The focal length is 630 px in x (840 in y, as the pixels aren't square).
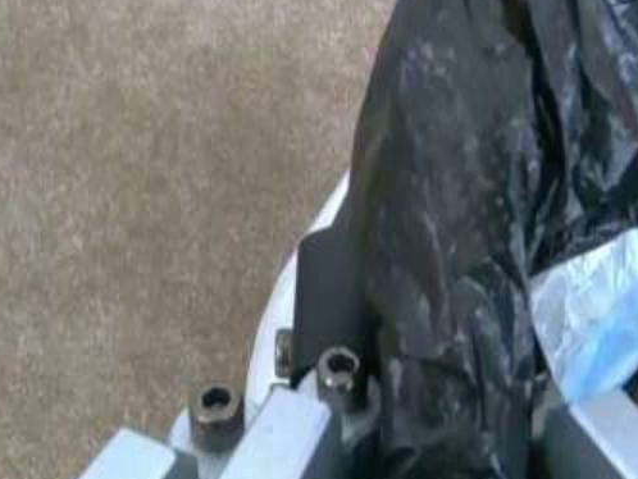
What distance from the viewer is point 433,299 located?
89 mm

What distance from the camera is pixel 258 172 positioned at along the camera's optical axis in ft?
1.393

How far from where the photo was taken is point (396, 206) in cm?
9.4

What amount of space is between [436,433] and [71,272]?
33.4cm

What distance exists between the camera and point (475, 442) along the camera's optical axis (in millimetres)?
85

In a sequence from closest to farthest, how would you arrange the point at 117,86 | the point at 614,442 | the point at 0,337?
the point at 614,442, the point at 0,337, the point at 117,86

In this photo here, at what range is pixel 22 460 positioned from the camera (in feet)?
1.150

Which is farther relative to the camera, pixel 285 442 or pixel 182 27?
pixel 182 27

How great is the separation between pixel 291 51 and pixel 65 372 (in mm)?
220

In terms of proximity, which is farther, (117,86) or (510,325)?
(117,86)

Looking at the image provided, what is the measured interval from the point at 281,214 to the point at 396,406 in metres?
0.337

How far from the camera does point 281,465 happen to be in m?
0.081

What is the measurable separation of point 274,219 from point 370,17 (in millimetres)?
147

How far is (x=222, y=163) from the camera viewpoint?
0.418 m

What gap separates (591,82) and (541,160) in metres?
0.012

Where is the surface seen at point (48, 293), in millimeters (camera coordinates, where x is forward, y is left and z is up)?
(371, 159, -24)

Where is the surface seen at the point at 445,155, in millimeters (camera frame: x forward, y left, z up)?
(92, -19, 9)

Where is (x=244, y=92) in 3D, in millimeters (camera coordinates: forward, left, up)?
(432, 51, 76)

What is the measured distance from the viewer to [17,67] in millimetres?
391

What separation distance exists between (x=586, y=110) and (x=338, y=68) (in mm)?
375

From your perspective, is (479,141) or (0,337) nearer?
(479,141)

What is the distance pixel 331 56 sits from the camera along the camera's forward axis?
1.505 ft

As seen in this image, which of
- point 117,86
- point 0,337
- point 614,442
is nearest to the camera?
point 614,442
